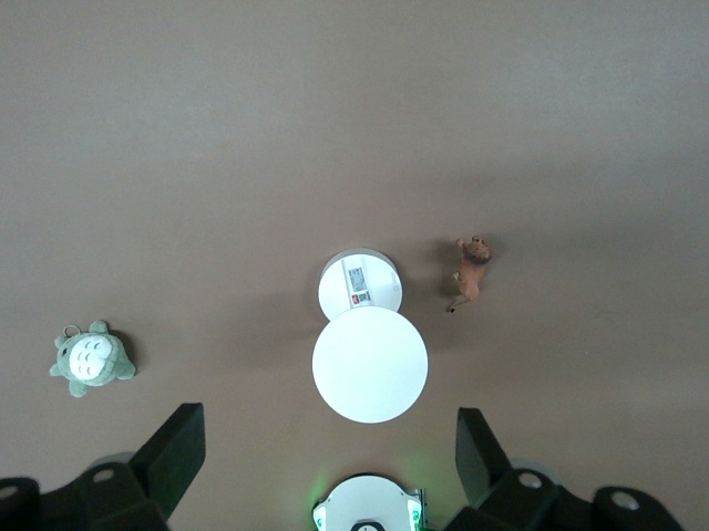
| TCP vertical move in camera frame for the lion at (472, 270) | Up. |
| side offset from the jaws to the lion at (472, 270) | Right 16.2 cm. |
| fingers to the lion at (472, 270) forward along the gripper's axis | 41.3 cm. |
